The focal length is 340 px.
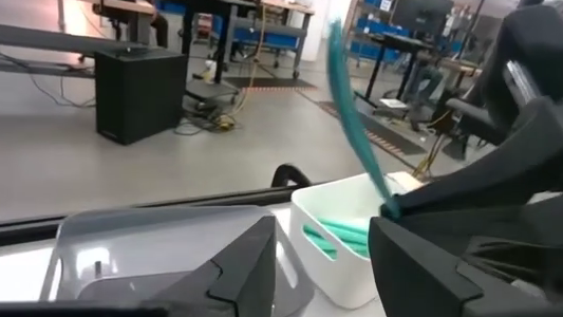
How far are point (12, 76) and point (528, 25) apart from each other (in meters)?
3.68

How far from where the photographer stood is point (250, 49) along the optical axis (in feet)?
12.67

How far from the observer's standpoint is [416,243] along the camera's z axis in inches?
3.22

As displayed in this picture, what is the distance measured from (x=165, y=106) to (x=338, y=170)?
1439 mm

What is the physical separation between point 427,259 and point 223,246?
363mm

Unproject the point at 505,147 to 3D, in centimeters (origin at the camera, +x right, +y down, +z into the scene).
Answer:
(9.4, -0.5, 14.0)

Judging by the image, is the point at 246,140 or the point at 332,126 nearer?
the point at 246,140

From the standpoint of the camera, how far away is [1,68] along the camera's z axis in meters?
2.51

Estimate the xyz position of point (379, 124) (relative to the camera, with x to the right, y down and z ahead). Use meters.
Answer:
(1.211, -0.421, 4.189)

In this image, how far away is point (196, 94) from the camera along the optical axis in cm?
317.3

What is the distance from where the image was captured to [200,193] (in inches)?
80.93

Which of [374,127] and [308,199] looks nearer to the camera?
[308,199]

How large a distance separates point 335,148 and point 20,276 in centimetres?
296.2

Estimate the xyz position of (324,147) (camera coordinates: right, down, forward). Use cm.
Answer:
(40.2, -10.1, 316.0)

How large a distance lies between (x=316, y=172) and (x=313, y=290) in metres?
2.39

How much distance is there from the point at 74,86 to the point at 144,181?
1542 millimetres

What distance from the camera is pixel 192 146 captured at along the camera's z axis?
8.419 feet

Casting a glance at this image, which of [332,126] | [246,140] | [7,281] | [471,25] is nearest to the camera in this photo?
[7,281]

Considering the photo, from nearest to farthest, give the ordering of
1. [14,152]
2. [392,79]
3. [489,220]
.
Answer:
[489,220] → [14,152] → [392,79]

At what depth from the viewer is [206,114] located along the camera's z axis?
3137mm

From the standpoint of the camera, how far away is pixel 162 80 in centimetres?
249.4

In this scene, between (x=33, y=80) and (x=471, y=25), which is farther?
(x=471, y=25)

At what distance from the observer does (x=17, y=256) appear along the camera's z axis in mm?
350
